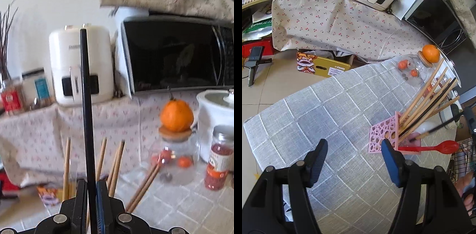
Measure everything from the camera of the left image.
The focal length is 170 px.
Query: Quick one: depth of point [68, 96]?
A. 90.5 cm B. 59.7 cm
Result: B. 59.7 cm
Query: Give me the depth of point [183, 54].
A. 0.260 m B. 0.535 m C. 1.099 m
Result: B. 0.535 m
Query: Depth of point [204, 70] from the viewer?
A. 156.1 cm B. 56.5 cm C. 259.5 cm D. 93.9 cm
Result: B. 56.5 cm
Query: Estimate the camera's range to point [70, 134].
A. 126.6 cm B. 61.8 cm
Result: B. 61.8 cm
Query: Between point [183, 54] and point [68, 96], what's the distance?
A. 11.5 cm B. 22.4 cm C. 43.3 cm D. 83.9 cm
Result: C. 43.3 cm
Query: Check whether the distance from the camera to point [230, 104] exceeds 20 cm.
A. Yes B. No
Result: A. Yes
